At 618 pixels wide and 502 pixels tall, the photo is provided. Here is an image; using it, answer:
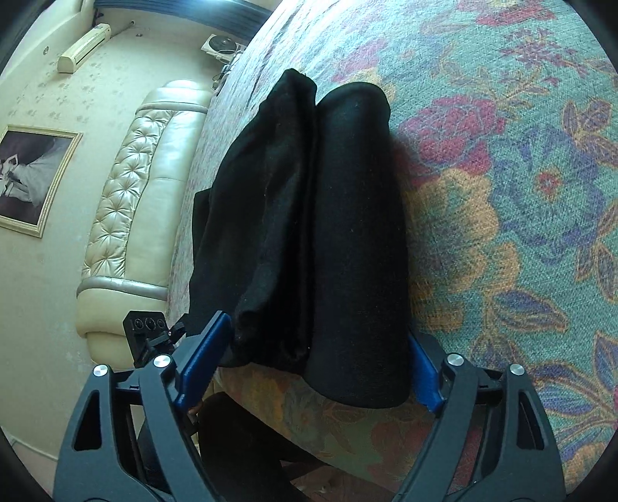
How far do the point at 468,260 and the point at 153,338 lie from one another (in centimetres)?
40.9

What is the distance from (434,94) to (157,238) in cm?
131.6

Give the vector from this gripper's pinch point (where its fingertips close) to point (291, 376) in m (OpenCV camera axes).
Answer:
(-0.016, 0.068, 0.048)

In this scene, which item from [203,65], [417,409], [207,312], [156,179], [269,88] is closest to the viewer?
[417,409]

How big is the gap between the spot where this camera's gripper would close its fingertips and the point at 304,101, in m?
0.15

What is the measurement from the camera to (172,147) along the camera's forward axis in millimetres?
1230

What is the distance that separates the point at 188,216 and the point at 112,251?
0.57 m

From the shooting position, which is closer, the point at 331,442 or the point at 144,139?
the point at 331,442

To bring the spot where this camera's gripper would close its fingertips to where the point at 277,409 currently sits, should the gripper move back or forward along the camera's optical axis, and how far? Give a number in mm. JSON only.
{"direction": "forward", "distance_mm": 55}

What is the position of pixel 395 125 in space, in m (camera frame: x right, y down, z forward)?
(0.059, -0.086, 0.140)

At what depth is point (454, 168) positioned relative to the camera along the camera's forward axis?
0.11 meters

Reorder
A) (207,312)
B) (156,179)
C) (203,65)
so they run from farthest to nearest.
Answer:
(203,65), (156,179), (207,312)

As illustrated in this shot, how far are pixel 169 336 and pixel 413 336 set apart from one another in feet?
0.95

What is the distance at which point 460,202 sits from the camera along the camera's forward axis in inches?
4.13

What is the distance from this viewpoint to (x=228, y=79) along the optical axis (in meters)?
1.19

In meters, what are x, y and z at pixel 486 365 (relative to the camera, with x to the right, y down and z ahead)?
(0.086, 0.056, 0.081)

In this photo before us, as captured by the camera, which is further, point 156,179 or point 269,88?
point 156,179

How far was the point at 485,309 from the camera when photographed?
88 millimetres

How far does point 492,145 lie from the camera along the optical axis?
88 mm

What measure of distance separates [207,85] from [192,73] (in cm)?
40.8

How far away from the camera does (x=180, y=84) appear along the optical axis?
1.36 meters

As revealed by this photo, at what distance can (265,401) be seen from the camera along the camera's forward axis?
20.2cm

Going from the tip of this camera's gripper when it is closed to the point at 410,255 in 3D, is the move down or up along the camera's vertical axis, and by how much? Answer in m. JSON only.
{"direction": "up", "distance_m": 0.033}

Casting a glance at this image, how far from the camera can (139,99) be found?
140.0cm

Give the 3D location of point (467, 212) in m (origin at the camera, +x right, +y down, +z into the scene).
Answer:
(0.081, -0.020, 0.102)

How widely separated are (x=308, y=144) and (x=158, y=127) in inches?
66.75
